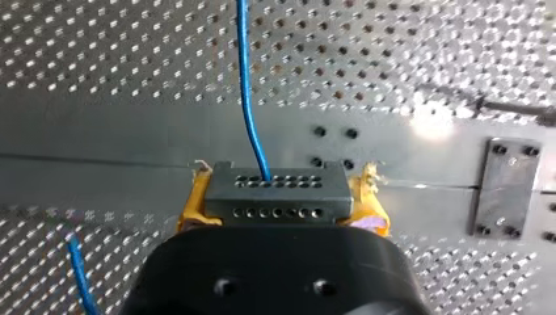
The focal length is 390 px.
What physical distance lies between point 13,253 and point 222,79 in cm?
28.7

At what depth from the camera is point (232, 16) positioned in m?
0.356

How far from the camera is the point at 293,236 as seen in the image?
0.084m

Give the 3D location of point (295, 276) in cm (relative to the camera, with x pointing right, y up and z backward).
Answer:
(0.4, -2.2, -7.5)

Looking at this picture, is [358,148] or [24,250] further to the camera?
[24,250]

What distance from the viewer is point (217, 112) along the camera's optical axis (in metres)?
0.376

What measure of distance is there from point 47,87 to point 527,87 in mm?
449

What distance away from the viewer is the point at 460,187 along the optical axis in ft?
1.269

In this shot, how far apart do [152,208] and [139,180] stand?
0.101 ft

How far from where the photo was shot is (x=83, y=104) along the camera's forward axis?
0.377m

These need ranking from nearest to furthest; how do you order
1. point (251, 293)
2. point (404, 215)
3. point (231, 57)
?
point (251, 293) → point (231, 57) → point (404, 215)

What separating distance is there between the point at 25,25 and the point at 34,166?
13.3 cm

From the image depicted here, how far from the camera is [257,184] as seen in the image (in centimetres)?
11.6

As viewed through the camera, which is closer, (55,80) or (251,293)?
(251,293)

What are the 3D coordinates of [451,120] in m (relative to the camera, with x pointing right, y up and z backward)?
(0.165, 0.040, -0.372)

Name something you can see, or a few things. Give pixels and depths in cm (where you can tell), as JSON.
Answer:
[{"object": "blue cable", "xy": [245, 84]}, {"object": "dark grey connector", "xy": [276, 188], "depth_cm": 11.4}]

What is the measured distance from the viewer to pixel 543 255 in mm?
399

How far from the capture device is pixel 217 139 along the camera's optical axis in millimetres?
381
